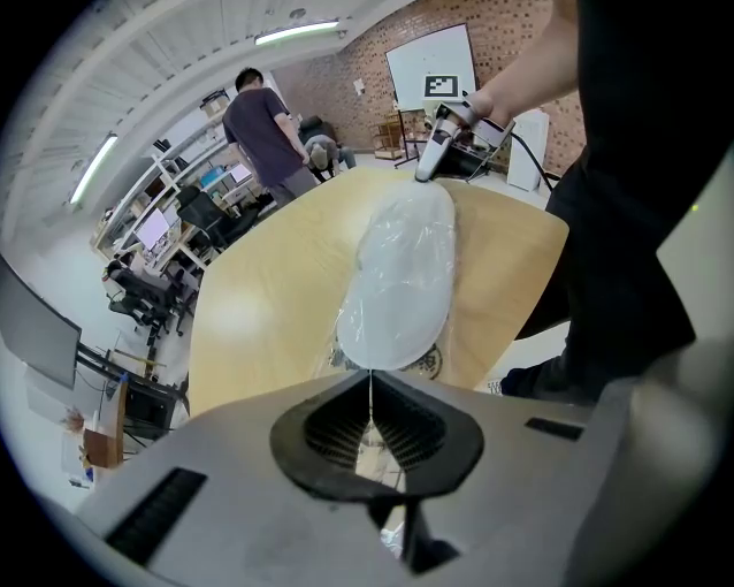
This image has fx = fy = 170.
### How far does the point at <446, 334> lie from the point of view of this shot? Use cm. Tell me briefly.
It's roughly 13.9 centimeters from the lens.

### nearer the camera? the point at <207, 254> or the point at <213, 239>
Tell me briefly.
The point at <213, 239>, I think.

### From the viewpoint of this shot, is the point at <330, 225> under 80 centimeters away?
yes

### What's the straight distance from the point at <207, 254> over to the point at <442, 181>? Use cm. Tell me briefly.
Around 317.2 centimeters.

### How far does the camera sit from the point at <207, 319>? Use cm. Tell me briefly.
About 27.3 centimeters from the camera.

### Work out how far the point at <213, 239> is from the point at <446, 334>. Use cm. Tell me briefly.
Around 229.2 centimeters.

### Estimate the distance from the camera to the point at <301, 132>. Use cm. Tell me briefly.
Depth: 200.2 centimeters.

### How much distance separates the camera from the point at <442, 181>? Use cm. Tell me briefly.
30.4 centimeters, roughly.

